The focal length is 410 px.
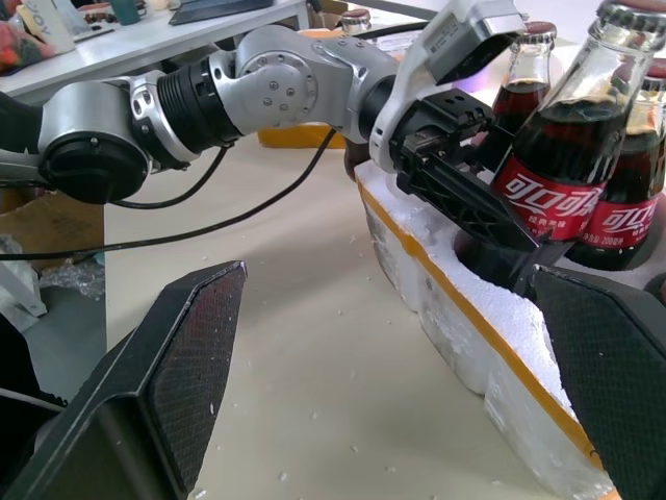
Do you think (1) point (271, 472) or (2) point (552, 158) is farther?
(1) point (271, 472)

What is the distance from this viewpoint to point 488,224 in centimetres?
22.0

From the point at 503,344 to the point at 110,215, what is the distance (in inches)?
18.95

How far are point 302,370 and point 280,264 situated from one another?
4.67 inches

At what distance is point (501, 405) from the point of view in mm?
237

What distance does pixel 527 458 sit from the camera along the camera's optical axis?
0.24 m

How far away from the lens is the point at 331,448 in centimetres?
27.0

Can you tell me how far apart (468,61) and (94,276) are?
151.1 cm

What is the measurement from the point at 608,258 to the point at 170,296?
0.28m

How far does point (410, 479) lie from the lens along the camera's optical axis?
0.816ft

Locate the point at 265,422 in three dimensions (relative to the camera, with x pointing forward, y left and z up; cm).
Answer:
(28.9, 4.7, -12.1)

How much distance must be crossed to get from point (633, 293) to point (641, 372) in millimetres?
15

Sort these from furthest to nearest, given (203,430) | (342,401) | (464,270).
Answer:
(342,401) → (464,270) → (203,430)

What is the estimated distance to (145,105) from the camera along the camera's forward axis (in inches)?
10.35

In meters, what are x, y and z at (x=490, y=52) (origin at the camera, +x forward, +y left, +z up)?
(0.205, -0.080, 0.100)

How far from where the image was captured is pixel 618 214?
0.785 feet

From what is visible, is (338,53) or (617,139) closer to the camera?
(617,139)

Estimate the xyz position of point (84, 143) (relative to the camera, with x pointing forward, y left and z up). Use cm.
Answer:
(24.6, 15.1, 6.6)

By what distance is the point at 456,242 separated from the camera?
0.834ft

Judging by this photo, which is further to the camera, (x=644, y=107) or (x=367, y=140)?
(x=367, y=140)

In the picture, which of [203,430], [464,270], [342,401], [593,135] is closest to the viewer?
[203,430]

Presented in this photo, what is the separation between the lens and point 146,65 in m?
1.12

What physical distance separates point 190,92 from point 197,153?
0.04 metres
